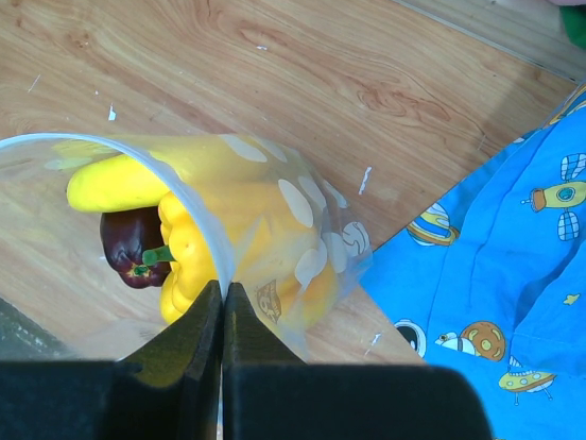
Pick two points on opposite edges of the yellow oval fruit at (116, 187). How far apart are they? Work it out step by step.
Physical span: about 3.3 cm
Edge pixels: (111, 158), (120, 210)
Apparent span = sqrt((120 - 111)^2 + (210 - 158)^2) = 53 px
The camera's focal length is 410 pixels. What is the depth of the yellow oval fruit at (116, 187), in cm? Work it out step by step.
Distance = focal length * physical span / apparent span = 410 * 3.3 / 53 = 25.5 cm
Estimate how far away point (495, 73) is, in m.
0.351
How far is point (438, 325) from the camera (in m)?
0.356
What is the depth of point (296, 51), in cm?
37.8
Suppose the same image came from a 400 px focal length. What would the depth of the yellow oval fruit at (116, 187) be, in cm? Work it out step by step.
Distance = focal length * physical span / apparent span = 400 * 3.3 / 53 = 24.9 cm
